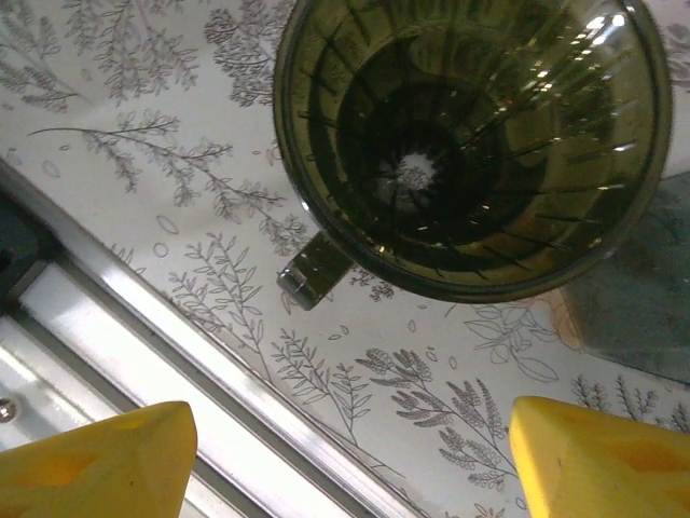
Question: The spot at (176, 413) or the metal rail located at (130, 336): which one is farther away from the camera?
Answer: metal rail located at (130, 336)

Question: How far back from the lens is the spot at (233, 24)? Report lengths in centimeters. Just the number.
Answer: 18.9

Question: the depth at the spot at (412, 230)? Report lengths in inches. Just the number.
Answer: 7.1

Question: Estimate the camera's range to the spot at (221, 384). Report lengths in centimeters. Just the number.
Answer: 18.3

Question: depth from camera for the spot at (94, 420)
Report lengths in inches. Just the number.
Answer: 7.1

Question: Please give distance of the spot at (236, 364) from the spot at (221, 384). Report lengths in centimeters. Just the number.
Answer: 1.1

